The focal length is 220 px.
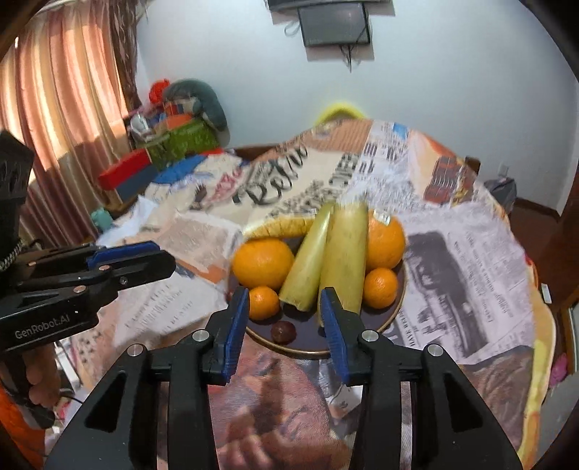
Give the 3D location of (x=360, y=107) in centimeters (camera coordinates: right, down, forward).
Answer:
(48.4, -82.5, 116.7)

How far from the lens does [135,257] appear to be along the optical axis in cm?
11.1

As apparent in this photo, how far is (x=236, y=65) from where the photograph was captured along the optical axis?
119.4 centimetres

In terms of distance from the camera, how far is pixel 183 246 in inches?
12.05

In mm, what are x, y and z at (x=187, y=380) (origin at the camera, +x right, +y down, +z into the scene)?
(-29, 42, 53)

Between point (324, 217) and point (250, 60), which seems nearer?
point (324, 217)

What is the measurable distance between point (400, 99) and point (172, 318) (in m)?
1.496

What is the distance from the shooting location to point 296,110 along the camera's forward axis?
4.357ft

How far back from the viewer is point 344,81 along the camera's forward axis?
108.1 cm

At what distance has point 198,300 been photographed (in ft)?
0.773

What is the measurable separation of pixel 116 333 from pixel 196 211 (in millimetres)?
243

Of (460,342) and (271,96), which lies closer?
(460,342)

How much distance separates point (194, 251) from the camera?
295 mm

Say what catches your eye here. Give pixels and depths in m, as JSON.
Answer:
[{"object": "brown plate", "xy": [384, 327], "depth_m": 0.169}]

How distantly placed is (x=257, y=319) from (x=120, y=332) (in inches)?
7.06

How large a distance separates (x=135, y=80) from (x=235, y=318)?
236.3 cm

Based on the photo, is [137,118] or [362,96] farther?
[137,118]

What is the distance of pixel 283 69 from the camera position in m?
1.142
